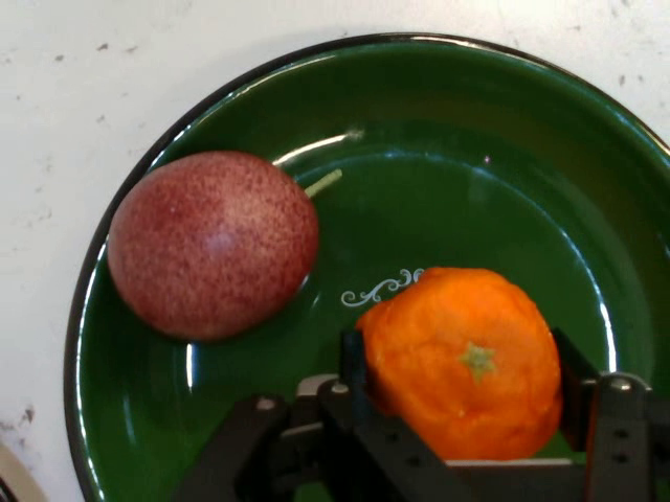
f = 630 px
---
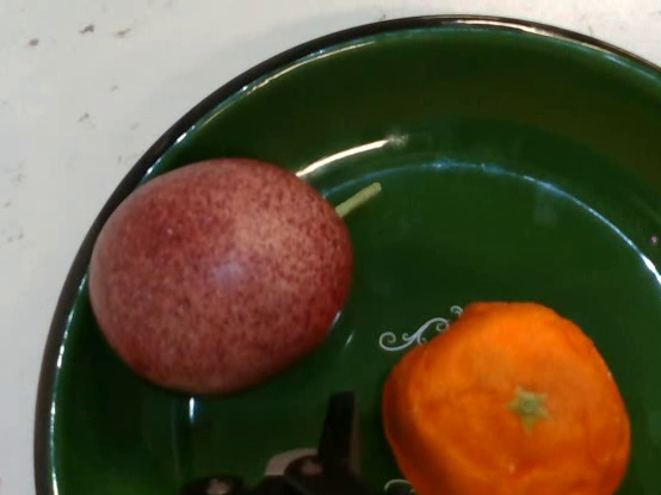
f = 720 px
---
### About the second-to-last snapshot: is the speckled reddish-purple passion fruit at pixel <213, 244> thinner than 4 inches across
yes

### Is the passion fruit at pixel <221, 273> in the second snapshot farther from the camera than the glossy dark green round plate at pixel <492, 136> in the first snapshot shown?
no

